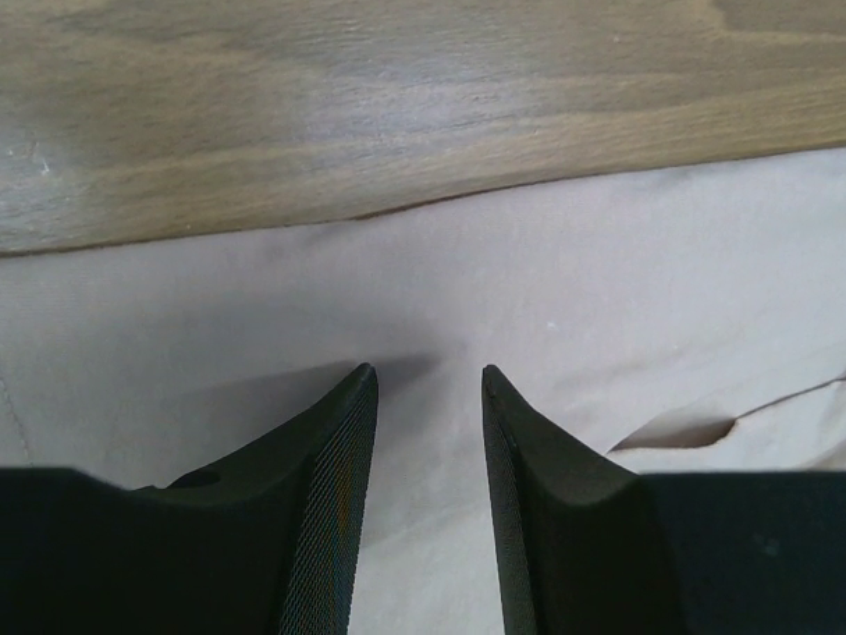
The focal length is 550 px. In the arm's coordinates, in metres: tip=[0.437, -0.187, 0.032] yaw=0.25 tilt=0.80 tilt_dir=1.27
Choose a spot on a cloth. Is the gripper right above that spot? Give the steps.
Cloth: at (660, 307)
Going straight down, the gripper lands at: (408, 364)
Offset right in the image: about 0.103 m
Offset up in the image: about 0.006 m
Image right, in the arm's axes = (cos(yaw), sin(yaw)) = (cos(0.25), sin(0.25)) = (0.969, 0.247)
Image up, in the arm's axes = (-sin(yaw), cos(yaw)) = (-0.247, 0.969)
Move = offset right * image right + offset up * image up = 0.103 * (0.969, 0.247) + 0.006 * (-0.247, 0.969) = (0.098, 0.031) m
Goal = tip + move = (0.437, -0.187) + (0.098, 0.031) = (0.535, -0.156) m
Distance to move = sqrt(0.098^2 + 0.031^2) = 0.103 m
Lined up (within 0.02 m)? 0.103 >= 0.02, so no
